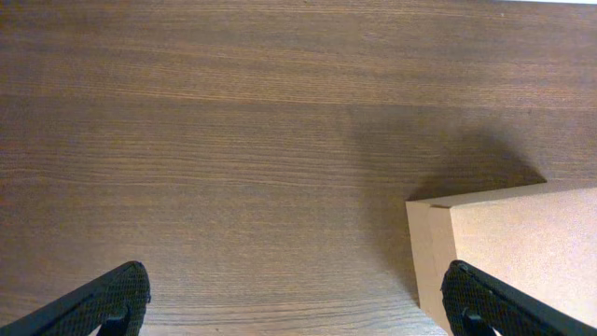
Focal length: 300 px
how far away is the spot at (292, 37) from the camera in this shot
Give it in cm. 38.7
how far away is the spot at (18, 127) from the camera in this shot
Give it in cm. 35.8
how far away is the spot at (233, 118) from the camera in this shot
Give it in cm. 37.4
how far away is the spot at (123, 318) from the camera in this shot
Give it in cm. 8.3
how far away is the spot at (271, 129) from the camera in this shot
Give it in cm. 37.6
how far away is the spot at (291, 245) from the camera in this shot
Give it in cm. 36.4
